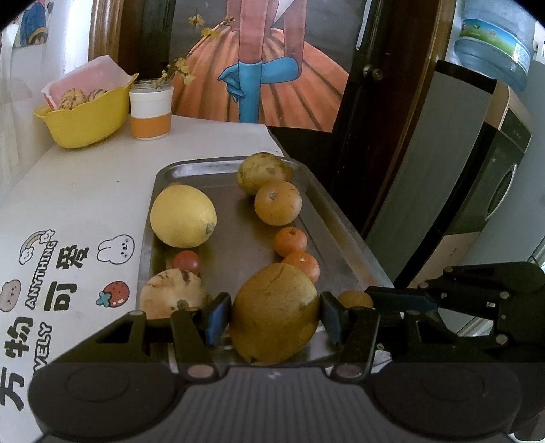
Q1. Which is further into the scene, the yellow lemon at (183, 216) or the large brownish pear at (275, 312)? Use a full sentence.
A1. Between the yellow lemon at (183, 216) and the large brownish pear at (275, 312), the one lying at greater depth is the yellow lemon.

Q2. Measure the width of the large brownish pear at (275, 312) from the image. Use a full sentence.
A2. The large brownish pear at (275, 312) is approximately 0.061 meters in width.

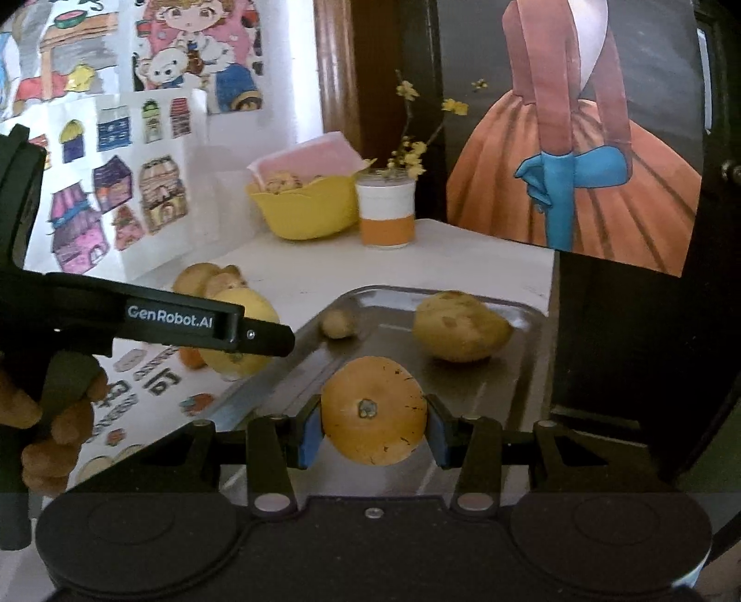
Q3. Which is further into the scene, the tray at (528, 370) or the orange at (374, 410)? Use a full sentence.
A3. Between the tray at (528, 370) and the orange at (374, 410), the one lying at greater depth is the tray.

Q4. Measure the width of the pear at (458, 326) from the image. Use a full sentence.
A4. The pear at (458, 326) is approximately 0.067 meters in width.

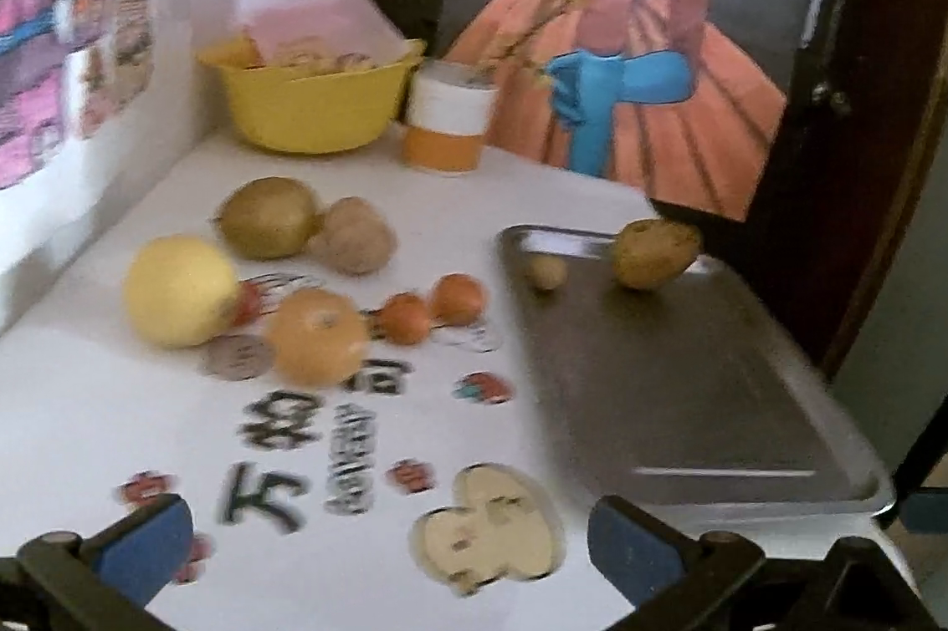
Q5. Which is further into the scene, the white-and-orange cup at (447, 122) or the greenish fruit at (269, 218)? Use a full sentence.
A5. Between the white-and-orange cup at (447, 122) and the greenish fruit at (269, 218), the one lying at greater depth is the white-and-orange cup.

